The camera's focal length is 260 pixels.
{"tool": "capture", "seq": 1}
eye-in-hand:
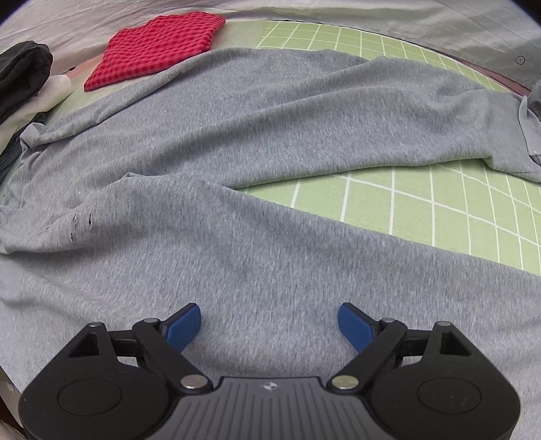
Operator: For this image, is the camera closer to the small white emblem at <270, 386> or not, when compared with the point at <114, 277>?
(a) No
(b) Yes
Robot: b
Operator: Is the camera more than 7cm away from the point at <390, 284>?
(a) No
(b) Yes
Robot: b
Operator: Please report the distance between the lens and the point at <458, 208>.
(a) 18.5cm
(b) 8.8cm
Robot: a
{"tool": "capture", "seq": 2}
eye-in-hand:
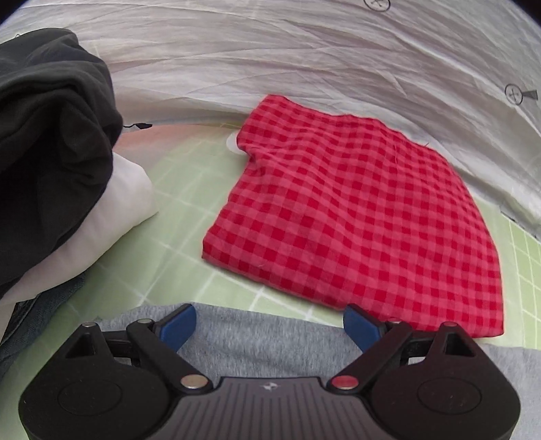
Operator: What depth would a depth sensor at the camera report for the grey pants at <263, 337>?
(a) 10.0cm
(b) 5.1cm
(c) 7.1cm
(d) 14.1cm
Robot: d
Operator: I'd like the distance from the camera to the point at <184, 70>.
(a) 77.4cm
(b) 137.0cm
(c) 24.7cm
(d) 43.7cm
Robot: c
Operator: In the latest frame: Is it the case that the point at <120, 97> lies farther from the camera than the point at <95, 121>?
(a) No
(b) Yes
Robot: b
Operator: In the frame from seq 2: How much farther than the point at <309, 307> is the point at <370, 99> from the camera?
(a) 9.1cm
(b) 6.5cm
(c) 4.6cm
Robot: a
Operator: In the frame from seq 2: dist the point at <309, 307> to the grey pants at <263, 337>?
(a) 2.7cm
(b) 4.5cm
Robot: b
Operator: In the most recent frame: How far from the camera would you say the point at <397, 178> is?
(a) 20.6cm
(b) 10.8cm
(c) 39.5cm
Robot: a
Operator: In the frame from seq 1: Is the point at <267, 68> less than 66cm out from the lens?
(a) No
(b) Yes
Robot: b
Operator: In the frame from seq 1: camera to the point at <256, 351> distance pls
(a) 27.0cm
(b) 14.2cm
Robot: b
